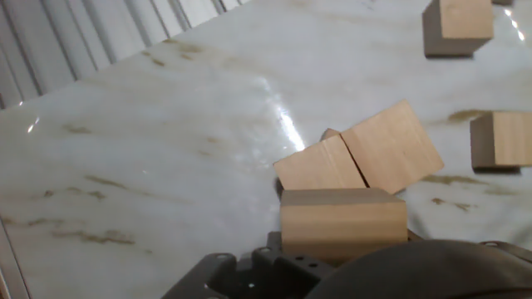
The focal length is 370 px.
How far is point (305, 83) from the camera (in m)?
0.42
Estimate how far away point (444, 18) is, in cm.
37.0
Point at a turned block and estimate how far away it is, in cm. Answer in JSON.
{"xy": [501, 129], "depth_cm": 35.8}
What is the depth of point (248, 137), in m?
0.41
